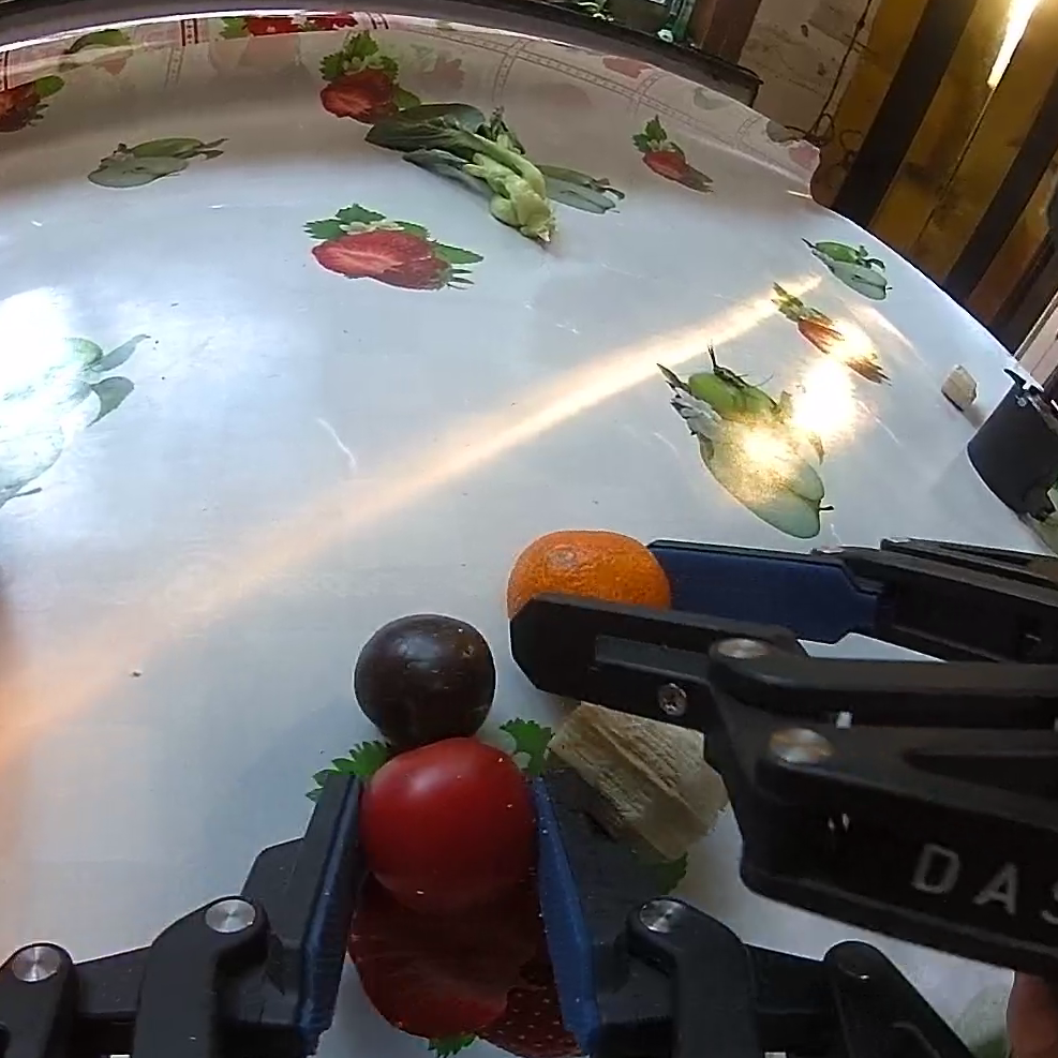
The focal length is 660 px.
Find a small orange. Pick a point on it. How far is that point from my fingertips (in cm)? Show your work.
Where the fingertips would meet: at (443, 793), depth ≈ 13.1 cm
Small orange: at (617, 568), depth ≈ 13.4 cm
Ahead = object depth − fingertip depth = 13.4 − 13.1 = 0.3 cm
Right of the fingertips ≈ 3.6 cm
Down from the fingertips ≈ -4.6 cm
Distance = √(ahead² + right² + down²) = √(0.3² + 3.6² + (-4.6)²) = 5.8 cm
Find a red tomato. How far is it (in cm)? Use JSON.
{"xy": [445, 815], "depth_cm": 10.4}
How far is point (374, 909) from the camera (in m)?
0.12
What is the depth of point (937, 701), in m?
0.06
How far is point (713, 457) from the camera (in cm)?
21.7
